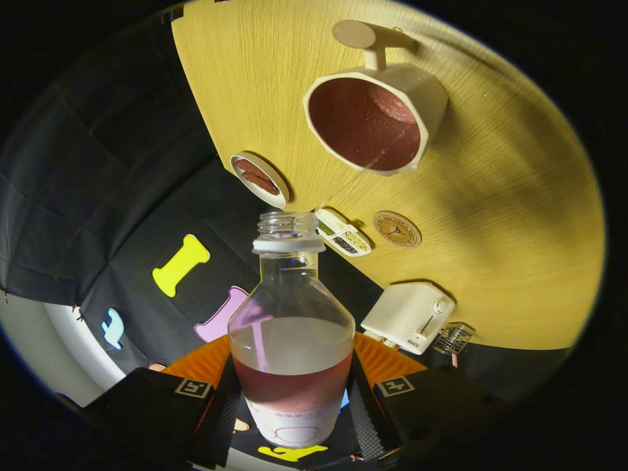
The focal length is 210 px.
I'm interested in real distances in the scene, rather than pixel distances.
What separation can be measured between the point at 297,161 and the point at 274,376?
1.442 feet

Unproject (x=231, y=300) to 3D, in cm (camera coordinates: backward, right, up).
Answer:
(-70.2, -29.6, -26.7)

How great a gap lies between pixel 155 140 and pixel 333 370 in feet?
3.343

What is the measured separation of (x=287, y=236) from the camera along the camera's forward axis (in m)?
0.094

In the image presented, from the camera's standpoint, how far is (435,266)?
15.48 inches

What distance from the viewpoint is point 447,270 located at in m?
0.372

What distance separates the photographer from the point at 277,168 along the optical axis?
1.674 ft

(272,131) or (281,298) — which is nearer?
(281,298)

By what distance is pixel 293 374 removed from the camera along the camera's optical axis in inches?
2.84

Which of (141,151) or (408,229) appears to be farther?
(141,151)

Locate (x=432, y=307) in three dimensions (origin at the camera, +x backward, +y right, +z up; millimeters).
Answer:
(-378, 253, -169)

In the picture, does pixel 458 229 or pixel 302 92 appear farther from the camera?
pixel 458 229

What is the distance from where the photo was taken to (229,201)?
84.2cm

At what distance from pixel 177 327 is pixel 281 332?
0.860m

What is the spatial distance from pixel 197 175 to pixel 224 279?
59.7 centimetres

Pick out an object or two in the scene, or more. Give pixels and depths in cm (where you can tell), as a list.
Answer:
- small oval dish (259, 179): 60.3 cm
- white cup (373, 117): 17.4 cm
- divided white dish (344, 233): 51.7 cm
- clear uncapped bottle (291, 328)
- white boxy appliance (410, 315): 37.4 cm
- round brown coaster (396, 228): 39.1 cm

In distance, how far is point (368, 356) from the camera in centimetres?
9.4

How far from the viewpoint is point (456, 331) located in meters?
0.453
